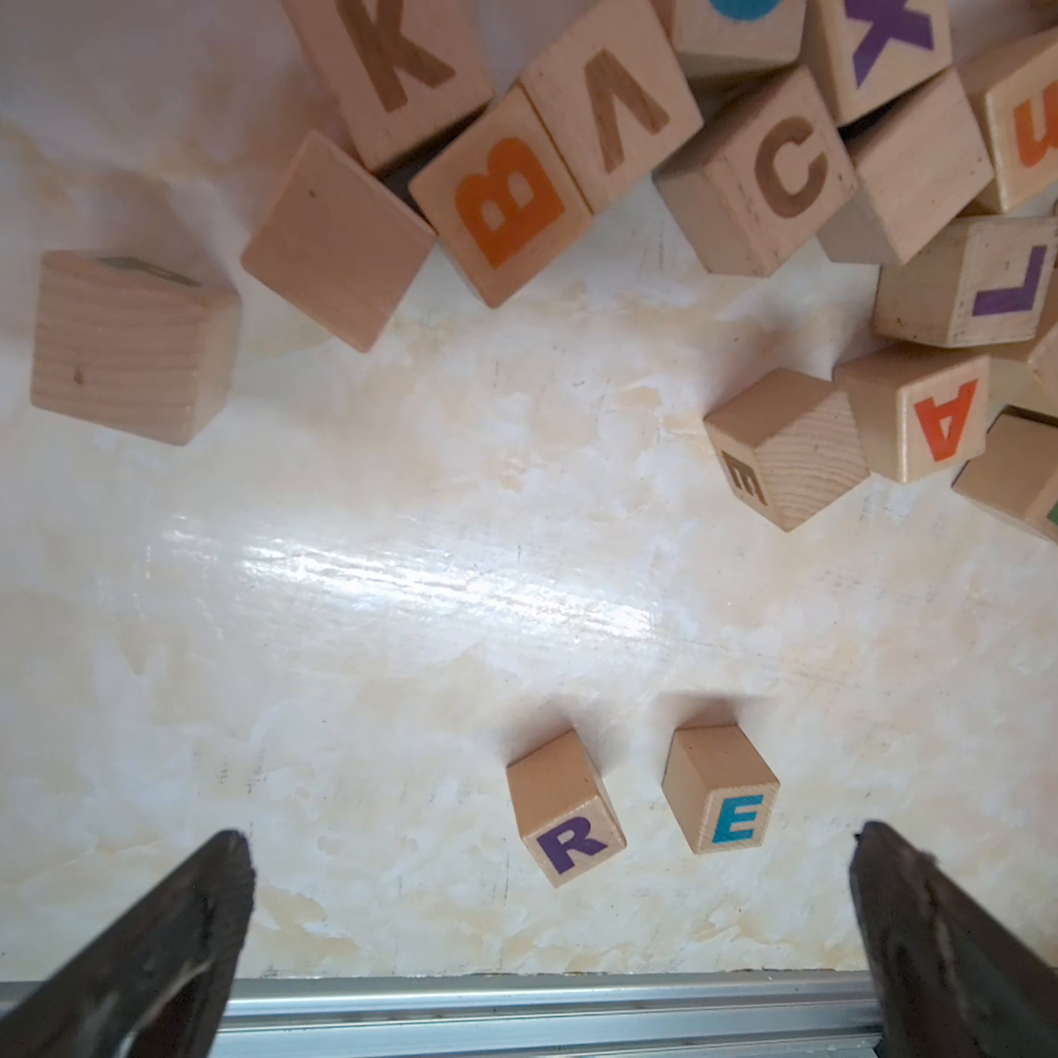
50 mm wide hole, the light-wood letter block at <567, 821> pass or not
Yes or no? yes
